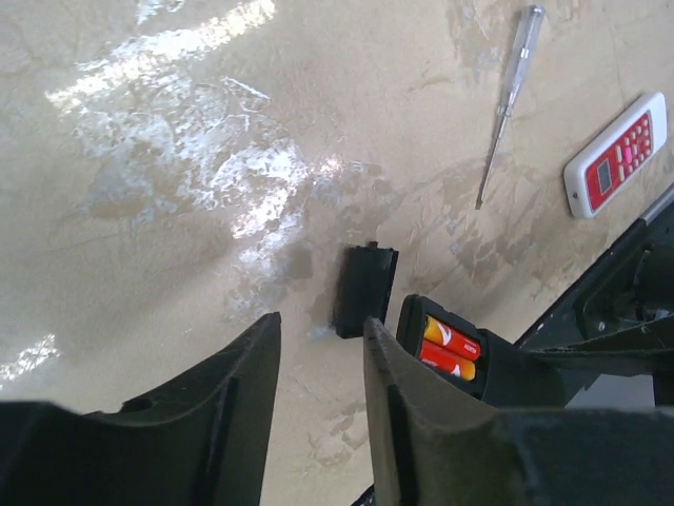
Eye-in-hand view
Which side edge, right or left, would the screwdriver at pixel (528, 42) leave the frame through if it took the shortest horizontal path out? -> Right.
In normalised coordinates running from -1 at the left edge to +1 at the right edge, is the remote at pixel (602, 169)'s horizontal coordinate positive or negative? -> Positive.
